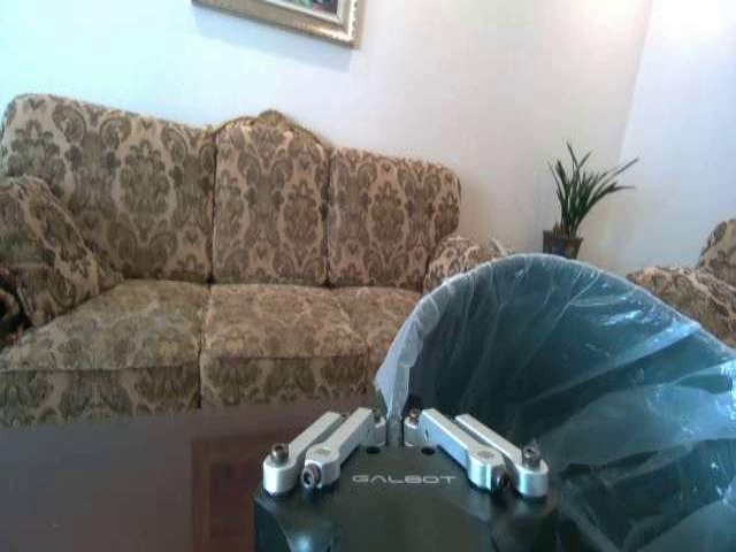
Does pixel [423, 56] lie beyond 1.2 metres of the camera? True or false?
True
Does pixel [131, 139] lie beyond 3 metres of the camera? True or false?
False
Does pixel [390, 316] lie beyond 0.65 metres of the camera? True or false?
True
Does pixel [562, 170] lie beyond 5 metres of the camera? True or false?
False
Does pixel [184, 291] lie beyond 0.91 metres of the camera? True or false?
True
Does pixel [113, 316] lie beyond 1.5 metres of the camera? True or false?
False
What depth does the camera see pixel [321, 436] at? Measure in metres. Leave out the unit.
0.19
Pixel [113, 316] is how far from pixel [562, 170]? Measure in metres. Leave out the unit.
2.55
